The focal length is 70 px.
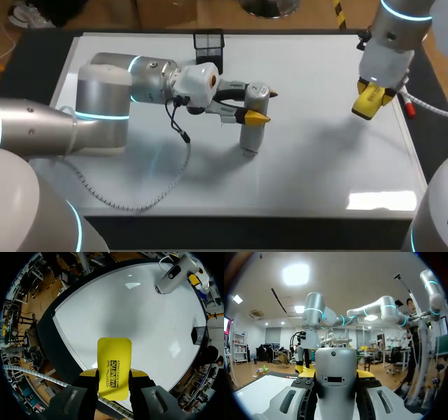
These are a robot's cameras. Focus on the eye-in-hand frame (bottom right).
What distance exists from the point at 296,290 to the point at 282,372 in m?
2.95

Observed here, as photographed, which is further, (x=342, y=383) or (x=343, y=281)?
(x=343, y=281)

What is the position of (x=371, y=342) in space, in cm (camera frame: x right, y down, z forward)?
(212.6, 24.4, 429.8)

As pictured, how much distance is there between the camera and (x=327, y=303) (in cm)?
258.7

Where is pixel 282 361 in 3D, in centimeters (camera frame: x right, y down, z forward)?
(-258.9, 107.9, 262.0)

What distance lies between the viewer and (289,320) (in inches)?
136.76

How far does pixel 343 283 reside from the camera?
5.296 ft

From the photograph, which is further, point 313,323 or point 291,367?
point 291,367

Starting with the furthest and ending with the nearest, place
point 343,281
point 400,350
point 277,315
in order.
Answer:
point 277,315 > point 400,350 > point 343,281

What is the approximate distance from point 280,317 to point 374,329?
6.08 metres

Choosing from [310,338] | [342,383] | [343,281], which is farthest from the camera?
[343,281]

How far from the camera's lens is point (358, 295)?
6.799 feet

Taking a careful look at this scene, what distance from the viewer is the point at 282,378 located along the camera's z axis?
1.122ft

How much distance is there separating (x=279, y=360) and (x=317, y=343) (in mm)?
3658

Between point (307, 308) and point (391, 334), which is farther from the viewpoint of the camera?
point (391, 334)

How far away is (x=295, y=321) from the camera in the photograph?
3753 millimetres

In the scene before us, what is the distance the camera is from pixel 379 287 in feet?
5.02

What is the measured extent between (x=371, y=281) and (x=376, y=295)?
68.6 cm

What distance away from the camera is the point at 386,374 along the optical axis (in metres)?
1.81

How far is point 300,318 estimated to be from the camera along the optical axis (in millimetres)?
3449

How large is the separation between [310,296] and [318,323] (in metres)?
0.16

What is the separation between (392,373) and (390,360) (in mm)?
483

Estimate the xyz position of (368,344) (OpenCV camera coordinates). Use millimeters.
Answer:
(2080, 377, 4636)
